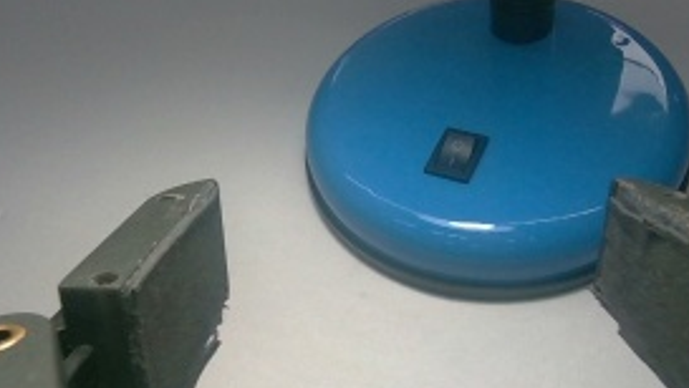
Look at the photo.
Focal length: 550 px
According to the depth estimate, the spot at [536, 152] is 18 cm from the camera.
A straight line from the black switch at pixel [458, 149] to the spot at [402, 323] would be 6 cm long.
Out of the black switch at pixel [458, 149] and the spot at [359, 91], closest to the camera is the black switch at pixel [458, 149].
